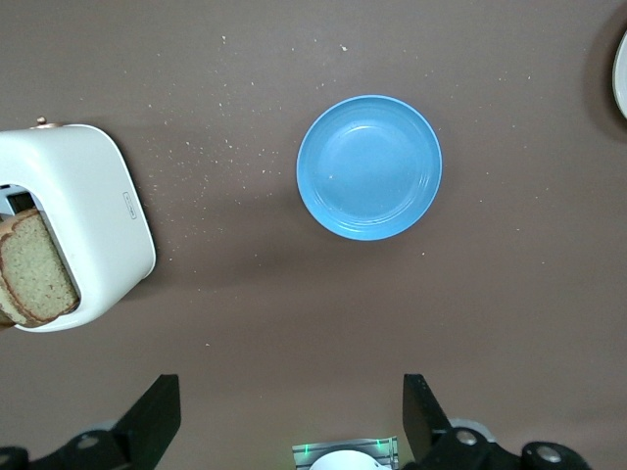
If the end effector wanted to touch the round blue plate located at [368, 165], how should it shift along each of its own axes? Go 8.2 cm right, 13.2 cm up and 38.0 cm forward.
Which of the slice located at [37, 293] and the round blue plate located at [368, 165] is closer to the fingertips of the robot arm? The slice, it's closer.
